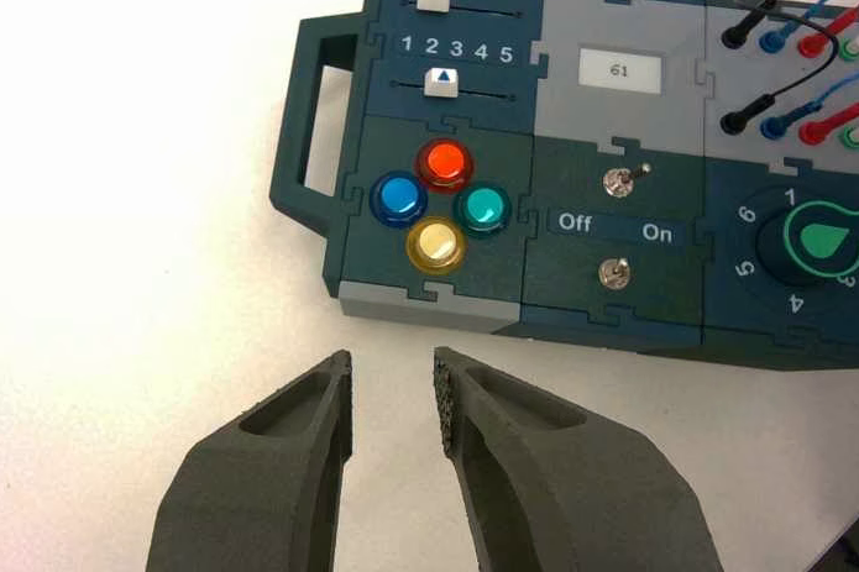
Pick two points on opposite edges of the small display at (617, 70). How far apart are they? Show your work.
Real size ≈ 5.0 cm
Edges: (579, 66), (661, 75)
Size in the image = √((661 − 579)² + (75 − 66)²) = 82 px
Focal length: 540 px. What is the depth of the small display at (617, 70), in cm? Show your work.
Depth = focal length × real size / size in the image = 540 × 5.0 / 82 = 32.9 cm
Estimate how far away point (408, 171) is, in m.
0.309
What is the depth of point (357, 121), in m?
0.315
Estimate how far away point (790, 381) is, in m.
0.367
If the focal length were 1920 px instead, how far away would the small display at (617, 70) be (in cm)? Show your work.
Depth = focal length × real size / size in the image = 1920 × 5.0 / 82 = 117.1 cm
